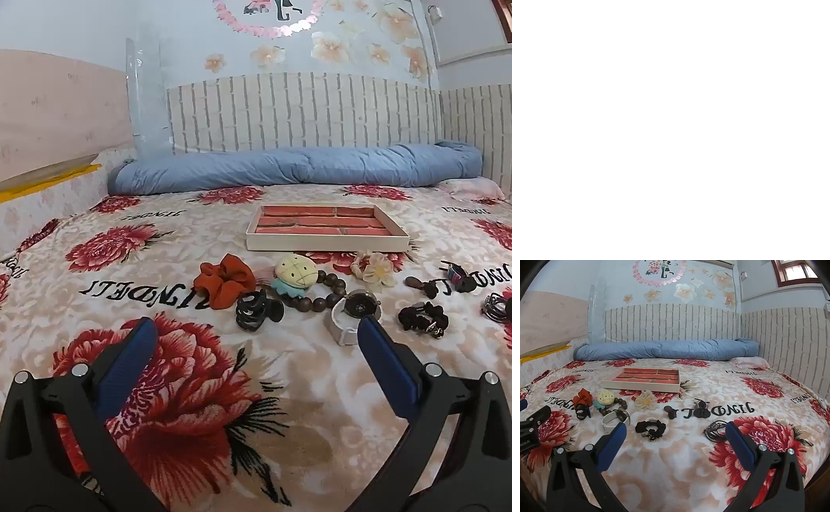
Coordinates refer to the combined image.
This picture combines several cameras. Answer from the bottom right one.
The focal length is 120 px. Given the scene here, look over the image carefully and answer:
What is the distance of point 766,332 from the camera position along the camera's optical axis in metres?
0.864

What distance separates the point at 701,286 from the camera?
3.621 ft

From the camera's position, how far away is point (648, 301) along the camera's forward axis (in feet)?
3.840

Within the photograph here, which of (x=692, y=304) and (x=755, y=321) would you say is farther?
(x=692, y=304)

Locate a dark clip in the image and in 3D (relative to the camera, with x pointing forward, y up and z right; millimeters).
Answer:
(701, 406), at (345, -55, 76)

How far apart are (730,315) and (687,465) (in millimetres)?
1714

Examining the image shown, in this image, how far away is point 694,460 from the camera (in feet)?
0.597

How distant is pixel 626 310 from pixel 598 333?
19.26 inches

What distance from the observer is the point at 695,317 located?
4.231 feet

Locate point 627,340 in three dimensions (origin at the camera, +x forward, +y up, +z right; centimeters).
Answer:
(135.9, 59.1, -61.0)

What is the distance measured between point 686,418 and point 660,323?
4.361 feet

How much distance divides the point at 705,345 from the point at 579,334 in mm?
1461

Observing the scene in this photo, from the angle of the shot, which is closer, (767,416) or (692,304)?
(767,416)

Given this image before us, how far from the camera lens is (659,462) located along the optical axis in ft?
0.572

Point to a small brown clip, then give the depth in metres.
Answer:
(670, 411), 0.306 metres

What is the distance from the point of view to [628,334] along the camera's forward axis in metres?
1.327

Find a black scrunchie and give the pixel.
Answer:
(651, 428)

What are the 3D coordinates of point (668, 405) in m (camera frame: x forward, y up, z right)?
(0.379, -0.057, -0.023)

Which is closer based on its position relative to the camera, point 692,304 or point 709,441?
point 709,441

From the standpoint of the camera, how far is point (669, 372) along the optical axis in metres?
0.663
